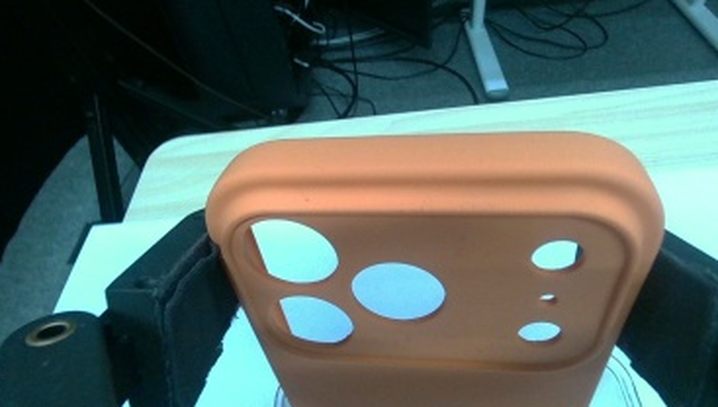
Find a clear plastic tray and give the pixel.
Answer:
(623,380)

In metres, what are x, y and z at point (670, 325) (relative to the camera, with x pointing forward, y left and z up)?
(0.069, -0.052, -0.021)

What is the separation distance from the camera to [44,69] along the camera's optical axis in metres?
0.98

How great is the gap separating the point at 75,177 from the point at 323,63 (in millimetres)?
835

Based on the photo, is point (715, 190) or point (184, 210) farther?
point (184, 210)

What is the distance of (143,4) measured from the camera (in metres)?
1.04

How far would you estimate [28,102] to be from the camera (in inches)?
38.15

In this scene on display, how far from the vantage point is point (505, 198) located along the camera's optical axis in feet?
0.20

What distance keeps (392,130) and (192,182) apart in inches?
6.01

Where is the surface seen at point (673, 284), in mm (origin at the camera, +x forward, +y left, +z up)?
(68, -52, -13)

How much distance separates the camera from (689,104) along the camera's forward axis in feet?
0.96

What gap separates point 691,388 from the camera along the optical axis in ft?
0.21

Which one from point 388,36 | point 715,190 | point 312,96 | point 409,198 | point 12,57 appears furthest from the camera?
point 388,36

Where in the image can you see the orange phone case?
(439,288)

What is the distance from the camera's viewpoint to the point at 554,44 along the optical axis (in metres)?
1.39

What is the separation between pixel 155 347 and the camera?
6.8 centimetres

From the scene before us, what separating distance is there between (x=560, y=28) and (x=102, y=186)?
1.48m

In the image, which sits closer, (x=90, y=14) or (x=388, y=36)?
(x=90, y=14)

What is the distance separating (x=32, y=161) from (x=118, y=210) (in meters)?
0.23
